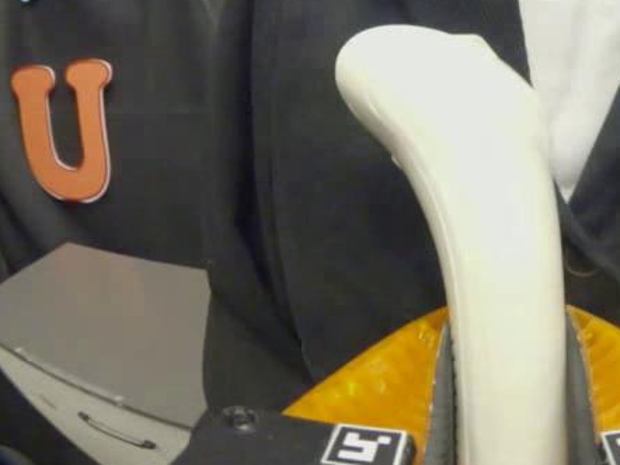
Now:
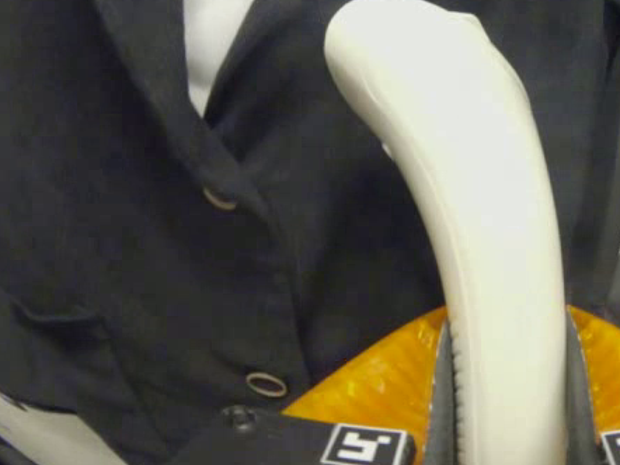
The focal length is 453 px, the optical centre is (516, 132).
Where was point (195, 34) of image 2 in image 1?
[569, 140]
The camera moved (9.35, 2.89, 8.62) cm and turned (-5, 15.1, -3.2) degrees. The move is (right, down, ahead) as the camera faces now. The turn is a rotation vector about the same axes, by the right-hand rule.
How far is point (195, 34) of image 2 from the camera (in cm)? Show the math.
Same point in image 1: (569, 140)
Lens distortion: too large to triangulate
Estimated depth: about 14.1 cm
